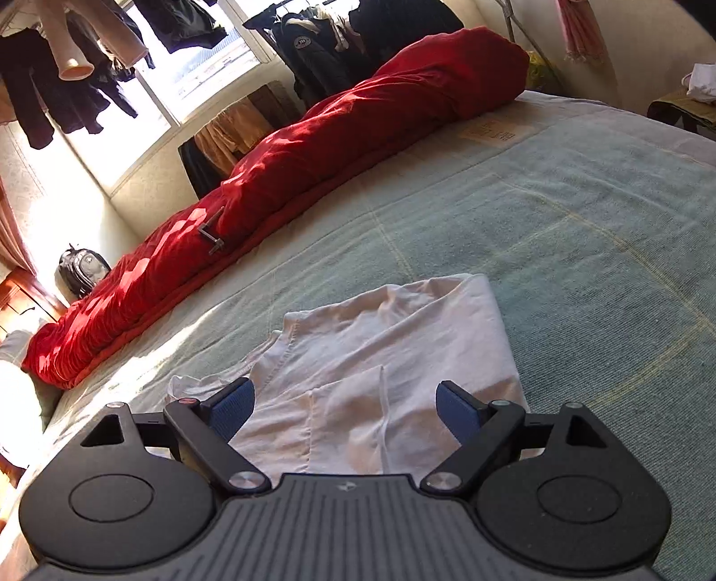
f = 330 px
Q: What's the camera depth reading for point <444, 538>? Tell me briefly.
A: The estimated depth of point <444, 538> from the camera is 4.1 cm.
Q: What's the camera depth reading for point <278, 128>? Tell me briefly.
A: The estimated depth of point <278, 128> from the camera is 147.8 cm.
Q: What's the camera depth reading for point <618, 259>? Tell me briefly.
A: The estimated depth of point <618, 259> from the camera is 17.6 cm.
